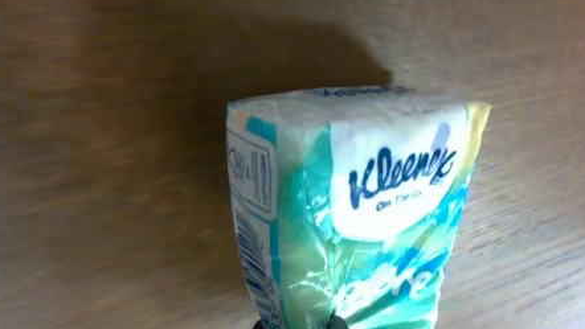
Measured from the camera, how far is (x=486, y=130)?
5.16 inches

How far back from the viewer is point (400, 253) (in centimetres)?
8.9

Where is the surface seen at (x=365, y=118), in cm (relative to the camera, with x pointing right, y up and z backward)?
(1.3, 0.8, -7.4)

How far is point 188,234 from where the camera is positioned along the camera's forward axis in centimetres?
10.0

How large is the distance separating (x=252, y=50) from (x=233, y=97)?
1.0 centimetres

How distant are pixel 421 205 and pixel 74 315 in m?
0.079

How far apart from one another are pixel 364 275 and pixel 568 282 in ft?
0.545

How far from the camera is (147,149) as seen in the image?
88mm

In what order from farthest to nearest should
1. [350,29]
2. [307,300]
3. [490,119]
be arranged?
[490,119]
[350,29]
[307,300]

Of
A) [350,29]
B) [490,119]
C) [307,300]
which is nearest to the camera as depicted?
[307,300]

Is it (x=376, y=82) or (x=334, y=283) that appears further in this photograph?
(x=376, y=82)

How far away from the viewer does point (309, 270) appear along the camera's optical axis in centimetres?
7.4

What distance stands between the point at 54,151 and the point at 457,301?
14.5 cm

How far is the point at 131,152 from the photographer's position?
0.087m

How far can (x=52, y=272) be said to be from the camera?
0.292ft

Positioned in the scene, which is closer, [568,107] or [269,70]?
[269,70]

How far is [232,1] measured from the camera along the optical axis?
0.280 ft

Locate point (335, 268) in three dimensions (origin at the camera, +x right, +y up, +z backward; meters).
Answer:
(0.008, -0.020, -0.079)

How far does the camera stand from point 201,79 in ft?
0.289

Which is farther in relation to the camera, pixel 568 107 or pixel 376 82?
pixel 568 107

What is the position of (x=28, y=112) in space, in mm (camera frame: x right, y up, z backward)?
(-46, 9, -77)

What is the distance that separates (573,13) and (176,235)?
131mm
